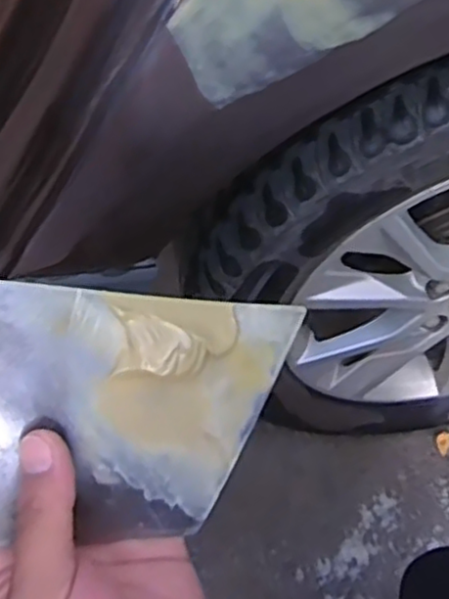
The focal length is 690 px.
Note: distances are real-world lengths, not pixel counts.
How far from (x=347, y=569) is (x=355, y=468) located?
129 mm

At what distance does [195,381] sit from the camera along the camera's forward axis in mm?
316

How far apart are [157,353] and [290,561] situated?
66.1 centimetres

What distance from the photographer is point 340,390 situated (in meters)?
0.875

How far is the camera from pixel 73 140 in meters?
0.458

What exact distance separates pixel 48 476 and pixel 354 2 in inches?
11.40

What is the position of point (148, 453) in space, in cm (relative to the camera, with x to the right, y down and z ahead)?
(-3.4, 6.8, 31.1)

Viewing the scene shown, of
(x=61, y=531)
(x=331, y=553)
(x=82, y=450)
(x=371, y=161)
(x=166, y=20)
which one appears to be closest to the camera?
(x=61, y=531)

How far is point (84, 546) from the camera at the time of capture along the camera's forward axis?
0.300m

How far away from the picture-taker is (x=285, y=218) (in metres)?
0.580

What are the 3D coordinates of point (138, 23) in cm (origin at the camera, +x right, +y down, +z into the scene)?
(-5.1, -16.2, 39.3)

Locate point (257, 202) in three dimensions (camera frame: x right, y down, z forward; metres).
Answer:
(0.028, -0.084, 0.587)

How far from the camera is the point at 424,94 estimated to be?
0.515 m

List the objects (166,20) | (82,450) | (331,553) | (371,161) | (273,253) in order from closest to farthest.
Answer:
1. (82,450)
2. (166,20)
3. (371,161)
4. (273,253)
5. (331,553)

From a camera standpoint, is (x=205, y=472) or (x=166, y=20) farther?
(x=166, y=20)

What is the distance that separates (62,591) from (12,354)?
90mm

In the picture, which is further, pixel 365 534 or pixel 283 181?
pixel 365 534

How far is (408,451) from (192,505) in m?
0.713

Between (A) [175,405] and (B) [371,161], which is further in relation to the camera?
(B) [371,161]

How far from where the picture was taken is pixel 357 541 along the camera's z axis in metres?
0.903

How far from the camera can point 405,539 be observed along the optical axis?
2.992ft

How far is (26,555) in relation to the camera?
261 mm

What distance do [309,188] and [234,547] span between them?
51.1 centimetres
